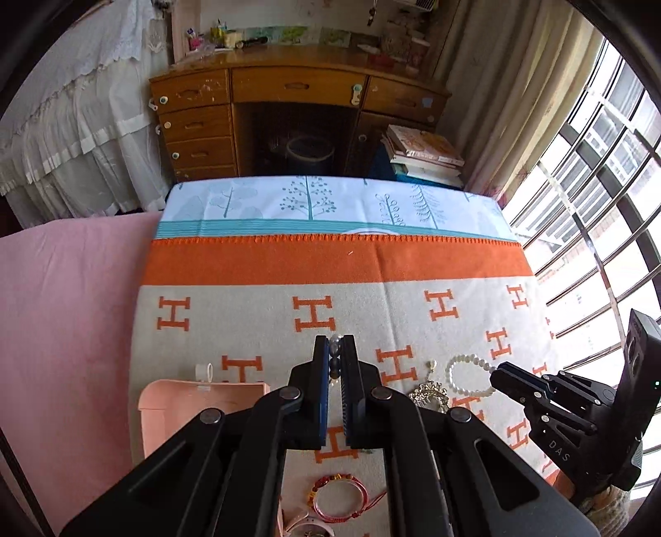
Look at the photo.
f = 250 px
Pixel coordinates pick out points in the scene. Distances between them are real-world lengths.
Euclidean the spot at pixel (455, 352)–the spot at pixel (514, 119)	66.9 centimeters
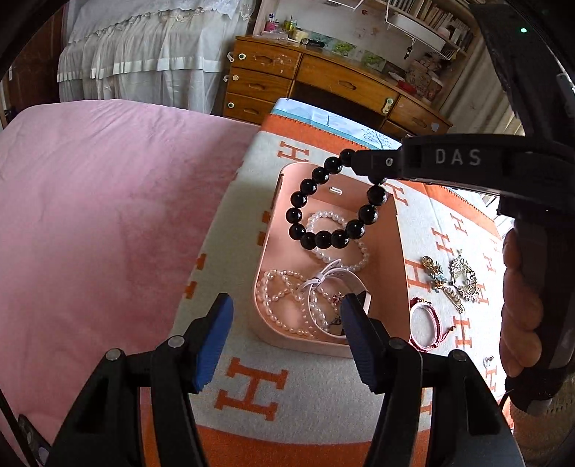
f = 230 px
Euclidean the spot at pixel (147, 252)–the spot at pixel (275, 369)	27.0 centimeters
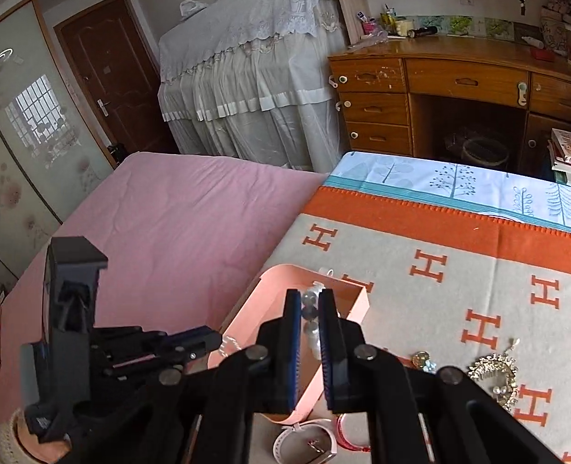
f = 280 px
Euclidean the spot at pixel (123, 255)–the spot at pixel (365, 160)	82.7 centimeters
